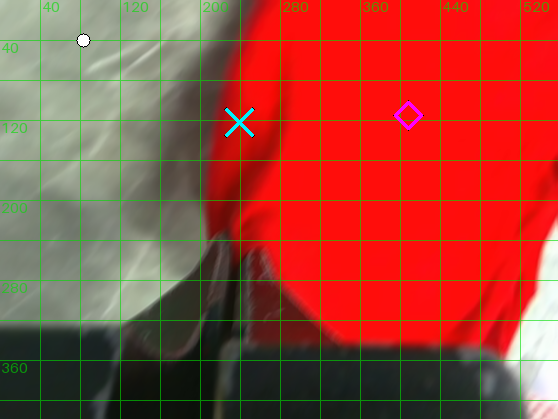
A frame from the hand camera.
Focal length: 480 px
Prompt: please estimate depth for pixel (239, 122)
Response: Approx. 0.204m

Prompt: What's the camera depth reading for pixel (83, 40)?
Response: Approx. 0.175m

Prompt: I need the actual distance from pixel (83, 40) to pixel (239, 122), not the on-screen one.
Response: Approx. 0.069m

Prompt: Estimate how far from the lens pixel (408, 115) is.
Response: Approx. 0.292m

